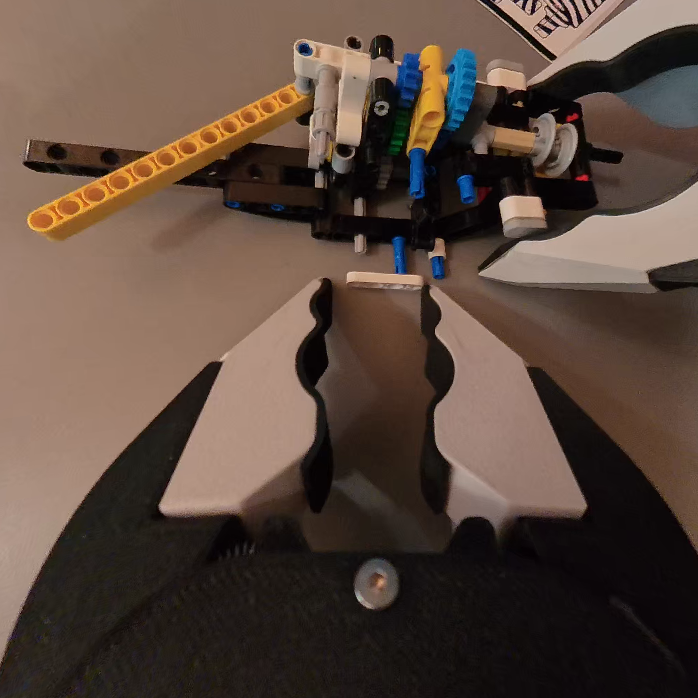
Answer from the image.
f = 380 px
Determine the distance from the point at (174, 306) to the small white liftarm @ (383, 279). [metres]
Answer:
0.080
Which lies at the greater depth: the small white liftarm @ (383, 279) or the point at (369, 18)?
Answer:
point at (369, 18)
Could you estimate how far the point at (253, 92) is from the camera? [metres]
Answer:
0.167
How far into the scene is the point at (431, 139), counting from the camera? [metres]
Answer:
0.115
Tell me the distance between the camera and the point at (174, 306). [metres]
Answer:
0.150
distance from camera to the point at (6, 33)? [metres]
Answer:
0.165
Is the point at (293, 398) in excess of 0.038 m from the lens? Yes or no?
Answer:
yes
